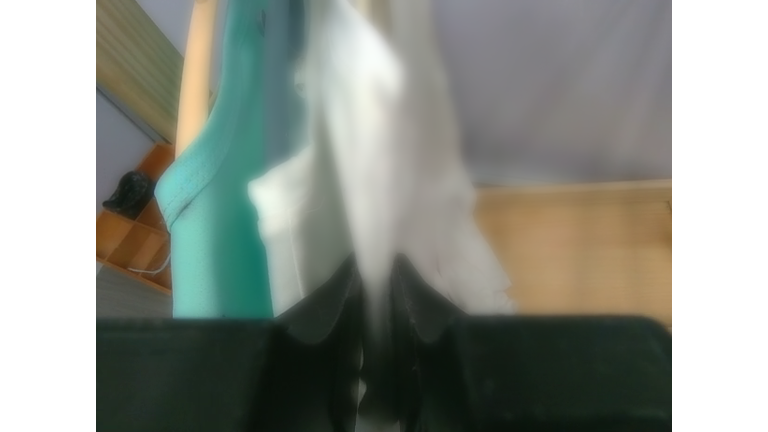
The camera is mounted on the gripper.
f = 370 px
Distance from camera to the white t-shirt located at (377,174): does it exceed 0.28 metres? no
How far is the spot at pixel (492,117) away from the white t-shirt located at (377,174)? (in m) 0.474 metres
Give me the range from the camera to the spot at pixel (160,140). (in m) 0.825 metres
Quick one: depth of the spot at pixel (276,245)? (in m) 0.134 metres
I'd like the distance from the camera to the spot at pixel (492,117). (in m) 0.554 metres
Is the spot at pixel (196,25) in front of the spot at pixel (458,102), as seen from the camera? yes
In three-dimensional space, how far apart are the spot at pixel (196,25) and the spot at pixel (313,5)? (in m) 0.052 metres
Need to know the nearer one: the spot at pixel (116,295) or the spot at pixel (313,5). the spot at pixel (313,5)
